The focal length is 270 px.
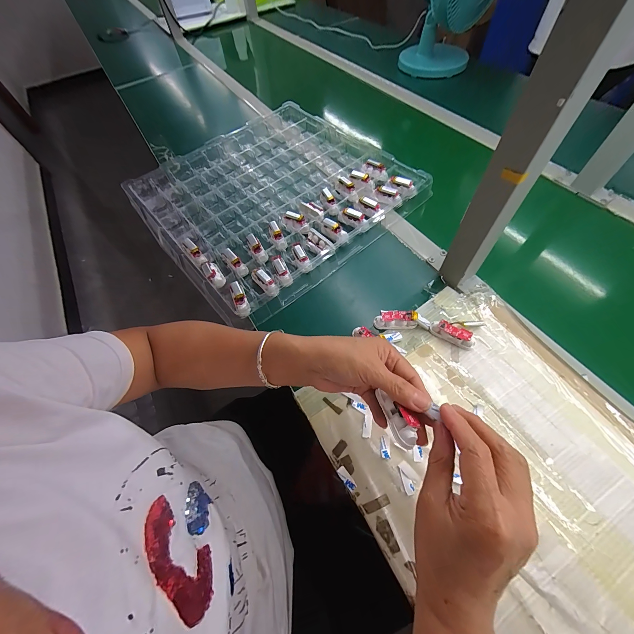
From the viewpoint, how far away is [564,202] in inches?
21.72

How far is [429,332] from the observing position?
40.0 cm

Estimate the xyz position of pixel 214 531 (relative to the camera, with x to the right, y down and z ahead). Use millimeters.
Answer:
(-102, 212, 271)

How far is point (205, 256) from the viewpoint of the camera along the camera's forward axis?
1.587 feet

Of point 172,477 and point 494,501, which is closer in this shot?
point 494,501

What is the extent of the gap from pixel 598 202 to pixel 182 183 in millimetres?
820

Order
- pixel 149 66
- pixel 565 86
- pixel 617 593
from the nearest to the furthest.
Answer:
pixel 565 86, pixel 617 593, pixel 149 66

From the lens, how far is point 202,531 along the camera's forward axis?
0.853 ft

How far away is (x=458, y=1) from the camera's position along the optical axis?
26.10 inches

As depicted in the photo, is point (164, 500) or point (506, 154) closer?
point (164, 500)

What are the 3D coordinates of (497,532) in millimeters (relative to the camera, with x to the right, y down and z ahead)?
(111, 133, 169)

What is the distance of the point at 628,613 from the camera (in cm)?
25.0

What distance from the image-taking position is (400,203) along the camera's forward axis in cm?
52.0

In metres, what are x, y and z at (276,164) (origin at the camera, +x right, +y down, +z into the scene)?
(-0.091, -0.348, 0.623)

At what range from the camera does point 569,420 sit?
0.33 metres

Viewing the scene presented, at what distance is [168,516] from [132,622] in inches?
2.95

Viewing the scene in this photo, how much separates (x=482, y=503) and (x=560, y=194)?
650 millimetres

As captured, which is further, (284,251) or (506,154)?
(284,251)

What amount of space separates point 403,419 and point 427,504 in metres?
0.06

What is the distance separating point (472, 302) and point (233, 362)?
0.36m

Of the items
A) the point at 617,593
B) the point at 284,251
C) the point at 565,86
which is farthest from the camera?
the point at 284,251

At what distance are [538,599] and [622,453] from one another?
0.18m

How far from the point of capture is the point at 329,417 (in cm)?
35.4
